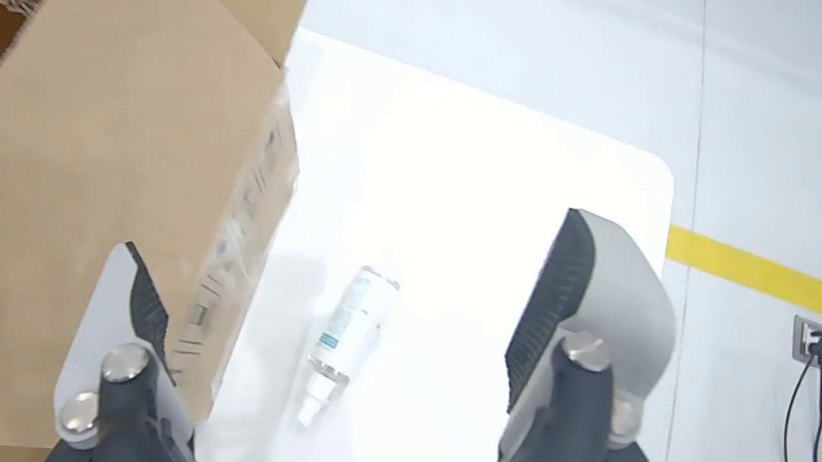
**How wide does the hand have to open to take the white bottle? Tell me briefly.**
The white bottle is roughly 1.6 in across.

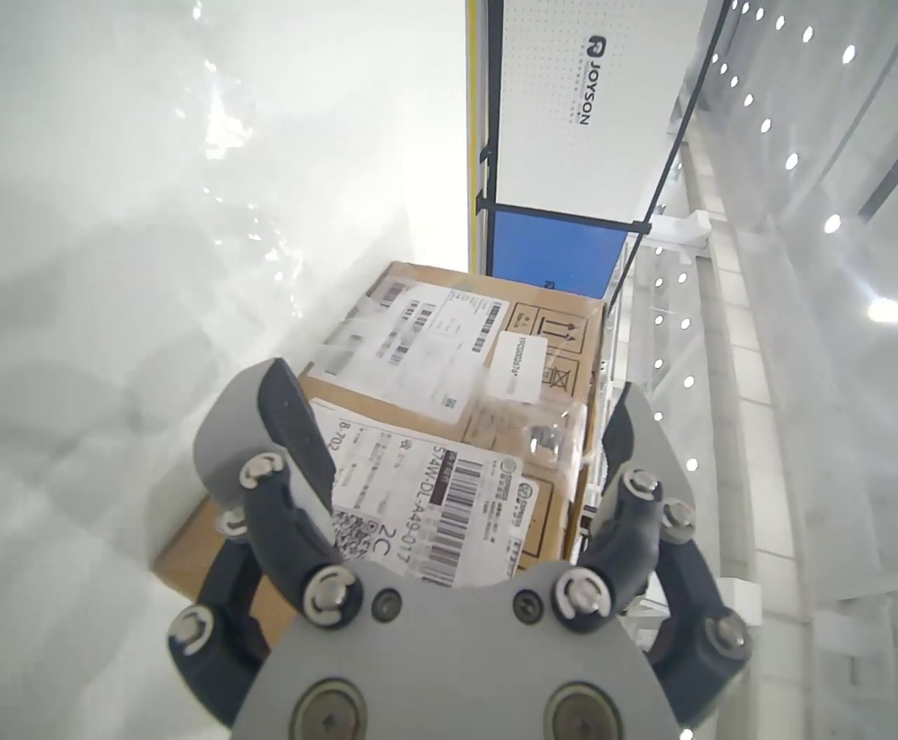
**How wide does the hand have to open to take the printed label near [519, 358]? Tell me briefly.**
The printed label near [519, 358] is roughly 1.2 in across.

